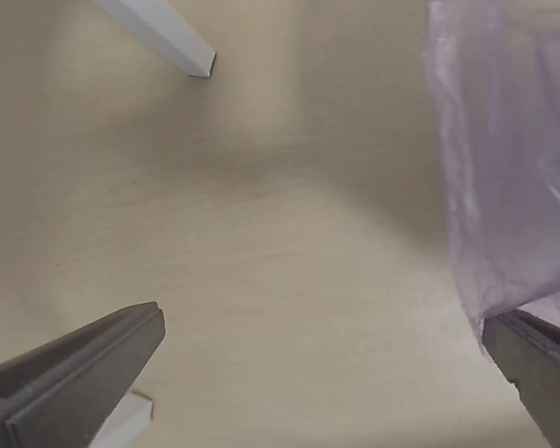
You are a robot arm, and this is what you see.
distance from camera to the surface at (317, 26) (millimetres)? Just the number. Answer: 282
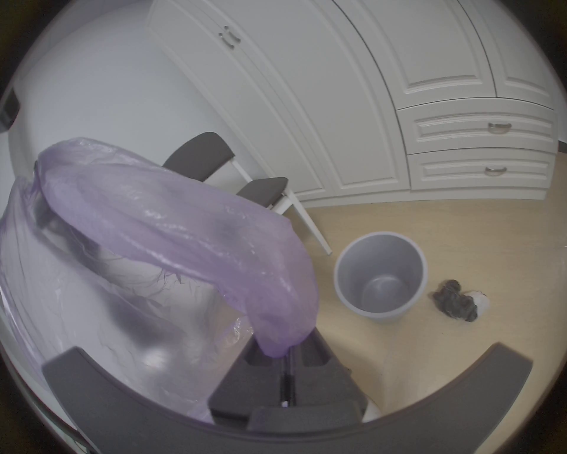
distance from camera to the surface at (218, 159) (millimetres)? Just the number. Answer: 684
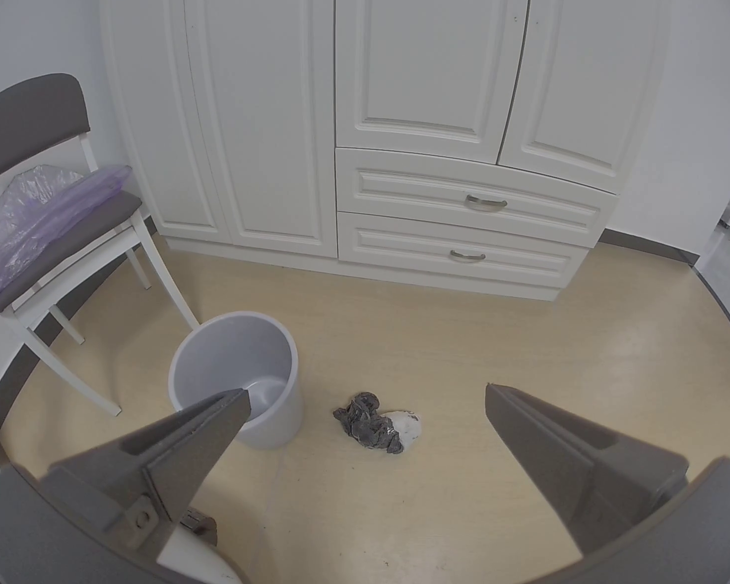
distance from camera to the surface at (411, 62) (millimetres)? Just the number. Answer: 408
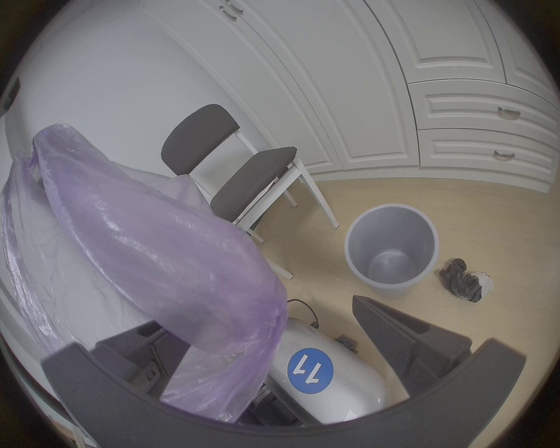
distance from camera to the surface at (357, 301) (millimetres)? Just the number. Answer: 82
